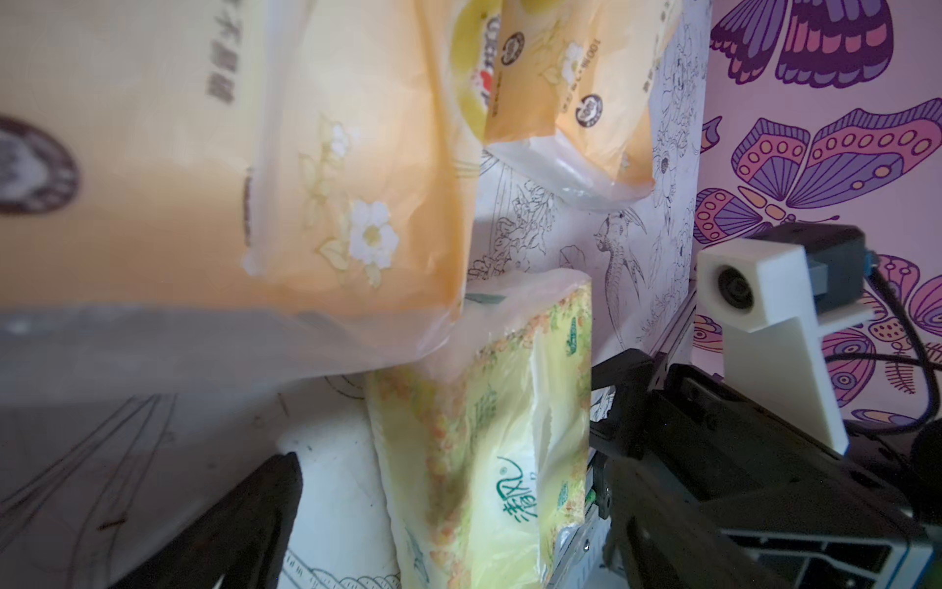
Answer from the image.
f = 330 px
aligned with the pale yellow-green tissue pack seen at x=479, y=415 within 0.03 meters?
Yes.
